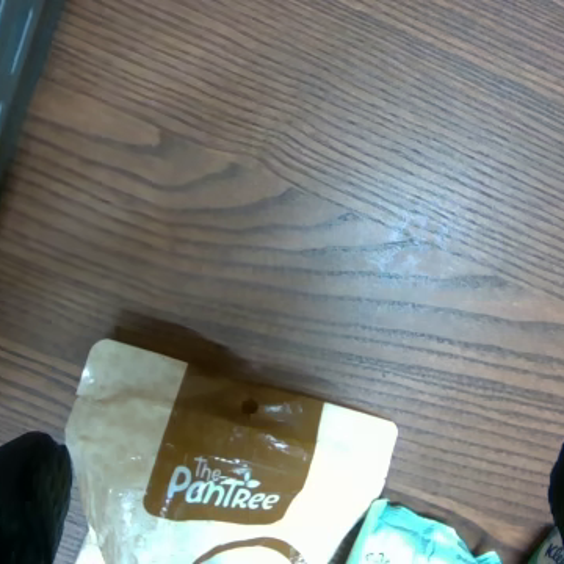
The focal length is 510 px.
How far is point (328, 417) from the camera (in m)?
0.248
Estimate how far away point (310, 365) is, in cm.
25.9
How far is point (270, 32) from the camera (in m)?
0.241
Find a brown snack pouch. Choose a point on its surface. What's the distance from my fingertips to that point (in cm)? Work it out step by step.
Where the fingertips would meet: pixel (299, 463), depth: about 9.5 cm
Brown snack pouch: pixel (231, 469), depth: about 22.7 cm
Forward = object depth - fingertip depth = 22.7 - 9.5 = 13.2 cm
Right of the fingertips: about -3.2 cm
Down from the fingertips: about 5.0 cm
Total distance = sqrt(forward^2 + right^2 + down^2) = sqrt(13.2^2 + (-3.2)^2 + 5.0^2) = 14.5 cm
